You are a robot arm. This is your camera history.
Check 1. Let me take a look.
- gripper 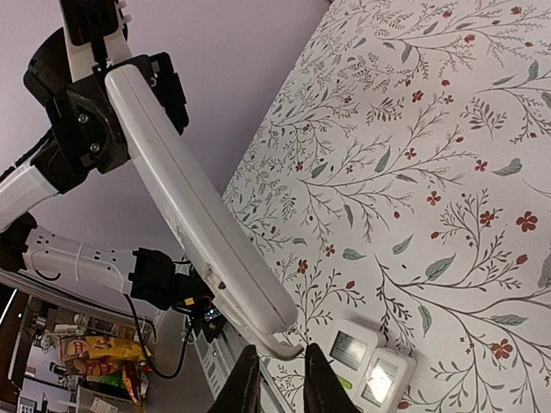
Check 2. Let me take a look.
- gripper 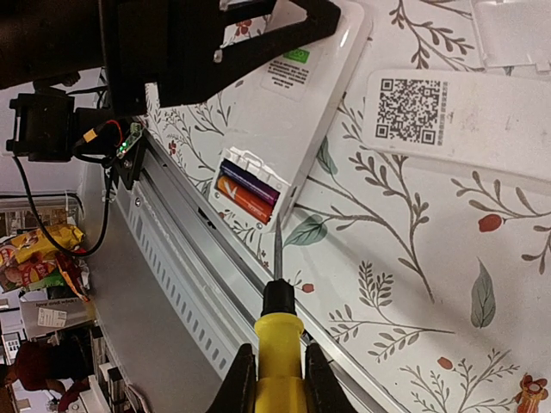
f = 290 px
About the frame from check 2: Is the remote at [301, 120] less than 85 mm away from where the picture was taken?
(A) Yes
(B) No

B

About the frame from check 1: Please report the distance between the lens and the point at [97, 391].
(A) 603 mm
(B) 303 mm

A

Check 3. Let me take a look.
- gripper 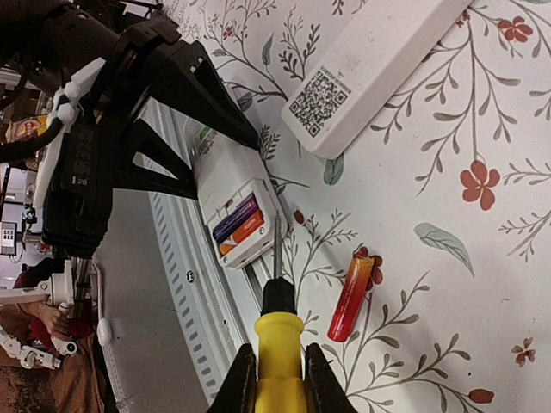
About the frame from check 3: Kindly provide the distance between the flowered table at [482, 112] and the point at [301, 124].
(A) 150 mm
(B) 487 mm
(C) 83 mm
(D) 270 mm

C

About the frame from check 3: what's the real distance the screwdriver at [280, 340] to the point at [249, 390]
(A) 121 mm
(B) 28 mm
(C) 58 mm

B

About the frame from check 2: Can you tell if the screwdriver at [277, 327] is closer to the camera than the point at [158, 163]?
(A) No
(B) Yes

B

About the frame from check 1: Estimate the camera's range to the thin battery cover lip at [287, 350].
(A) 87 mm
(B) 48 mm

A

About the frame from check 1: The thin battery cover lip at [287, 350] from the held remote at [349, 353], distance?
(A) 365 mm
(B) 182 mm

B

